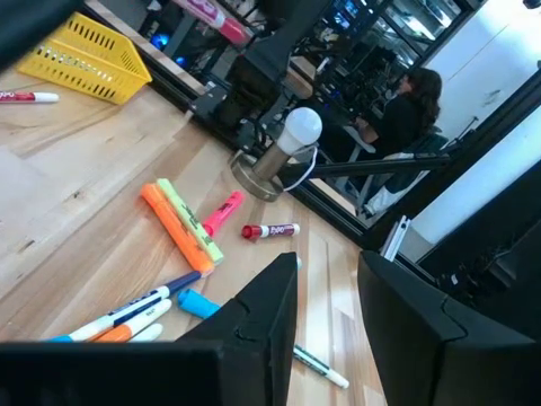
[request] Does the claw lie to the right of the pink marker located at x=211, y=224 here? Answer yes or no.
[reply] Yes
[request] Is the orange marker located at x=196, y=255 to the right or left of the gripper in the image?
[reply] left
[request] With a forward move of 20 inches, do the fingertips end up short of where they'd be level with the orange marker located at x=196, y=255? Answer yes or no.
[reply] No
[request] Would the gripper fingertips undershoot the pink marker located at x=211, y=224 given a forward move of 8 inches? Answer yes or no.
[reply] Yes
